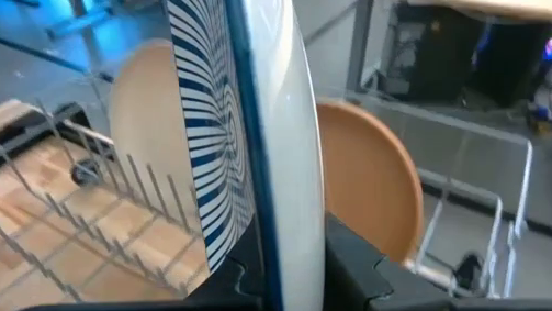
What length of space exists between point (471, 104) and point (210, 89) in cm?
236.1

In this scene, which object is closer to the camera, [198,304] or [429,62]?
[198,304]

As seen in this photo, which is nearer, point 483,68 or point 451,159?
point 451,159

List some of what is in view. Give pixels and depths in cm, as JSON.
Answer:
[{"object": "tan plate", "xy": [364, 191], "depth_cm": 31.2}]

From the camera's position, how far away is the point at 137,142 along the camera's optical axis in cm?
46.1

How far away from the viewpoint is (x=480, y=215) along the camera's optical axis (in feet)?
5.048

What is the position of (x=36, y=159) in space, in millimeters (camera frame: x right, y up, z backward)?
(-407, -7, -601)

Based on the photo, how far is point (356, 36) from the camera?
1943mm

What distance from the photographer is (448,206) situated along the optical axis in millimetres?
1588

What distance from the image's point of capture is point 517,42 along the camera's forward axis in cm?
196.8

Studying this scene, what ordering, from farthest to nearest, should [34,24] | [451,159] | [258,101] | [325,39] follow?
[34,24], [325,39], [451,159], [258,101]

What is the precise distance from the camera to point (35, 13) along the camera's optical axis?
3.612 metres

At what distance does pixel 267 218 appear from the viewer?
6.1 cm

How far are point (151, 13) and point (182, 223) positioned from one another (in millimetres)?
3533

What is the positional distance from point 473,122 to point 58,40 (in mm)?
3303

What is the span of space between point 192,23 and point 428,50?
210.1 centimetres

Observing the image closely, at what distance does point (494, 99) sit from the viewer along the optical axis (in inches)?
85.97

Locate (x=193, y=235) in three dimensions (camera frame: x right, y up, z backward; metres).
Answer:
(-0.109, -0.106, -0.468)
